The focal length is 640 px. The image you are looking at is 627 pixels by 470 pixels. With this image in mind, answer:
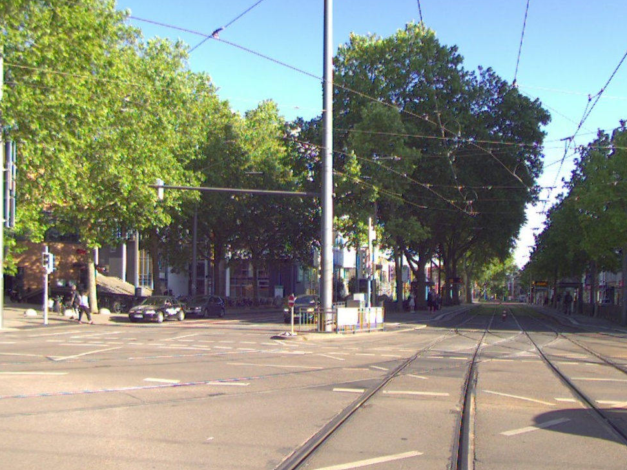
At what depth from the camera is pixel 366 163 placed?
3733 cm

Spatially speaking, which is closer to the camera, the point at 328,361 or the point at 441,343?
the point at 328,361

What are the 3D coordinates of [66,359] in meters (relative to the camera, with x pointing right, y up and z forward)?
(-5.64, -2.72, 13.92)

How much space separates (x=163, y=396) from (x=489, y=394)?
5.02 m

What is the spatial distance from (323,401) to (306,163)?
123 ft

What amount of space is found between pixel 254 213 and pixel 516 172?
882 inches

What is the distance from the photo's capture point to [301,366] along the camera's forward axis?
13.3 meters

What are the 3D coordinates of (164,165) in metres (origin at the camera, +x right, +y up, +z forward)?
(-8.85, 3.95, 37.60)

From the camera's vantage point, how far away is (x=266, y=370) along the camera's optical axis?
1257 cm

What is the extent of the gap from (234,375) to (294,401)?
2897 mm

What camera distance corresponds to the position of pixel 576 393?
10464 mm

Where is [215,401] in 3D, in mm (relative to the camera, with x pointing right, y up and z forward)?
(-1406, -2282, 8840)

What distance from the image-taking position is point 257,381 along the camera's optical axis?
36.1ft

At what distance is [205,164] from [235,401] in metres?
37.3

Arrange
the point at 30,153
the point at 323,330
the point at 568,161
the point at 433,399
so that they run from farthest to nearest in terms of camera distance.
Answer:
the point at 568,161 → the point at 30,153 → the point at 323,330 → the point at 433,399

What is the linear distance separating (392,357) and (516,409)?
7.23 metres

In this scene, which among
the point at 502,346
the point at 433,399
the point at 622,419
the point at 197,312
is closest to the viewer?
the point at 622,419

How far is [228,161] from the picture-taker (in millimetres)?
52923

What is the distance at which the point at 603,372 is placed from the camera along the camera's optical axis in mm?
13467

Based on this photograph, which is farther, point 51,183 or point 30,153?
point 51,183

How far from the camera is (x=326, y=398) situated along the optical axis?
31.2 feet

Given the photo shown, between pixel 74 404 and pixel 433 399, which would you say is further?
pixel 433 399

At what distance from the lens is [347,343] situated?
66.2 feet
